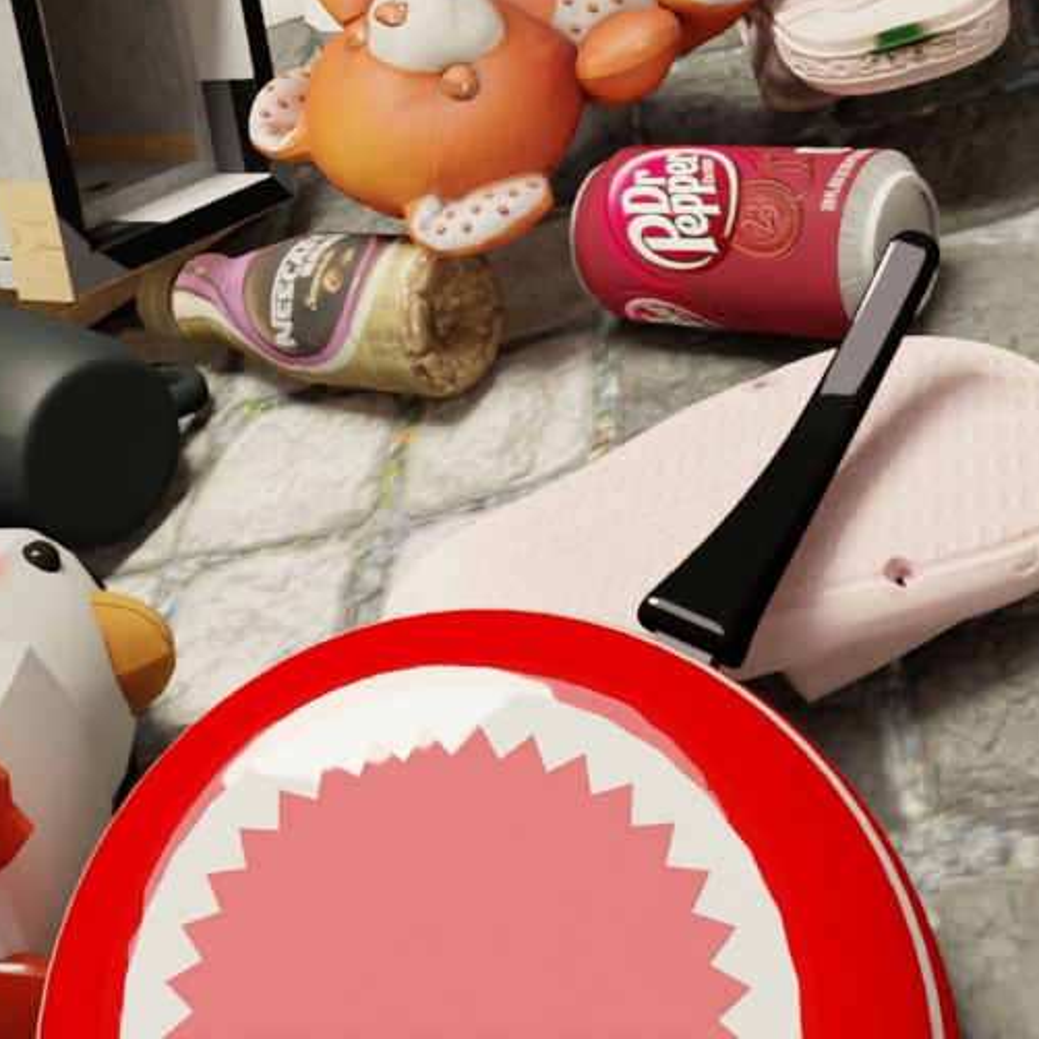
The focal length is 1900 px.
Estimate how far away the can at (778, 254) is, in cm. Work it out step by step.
Edges: (571, 222), (939, 231)
Actual size ≈ 12.6 cm
Apparent size = √((939 - 571)² + (231 - 222)²) = 368 px
Distance = focal length × actual size / apparent size = 1900 × 12.6 / 368 = 65.1 cm
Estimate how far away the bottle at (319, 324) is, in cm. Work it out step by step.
Edges: (136, 297), (502, 338)
Actual size ≈ 14.4 cm
Apparent size = √((502 - 136)² + (338 - 297)²) = 368 px
Distance = focal length × actual size / apparent size = 1900 × 14.4 / 368 = 74.3 cm
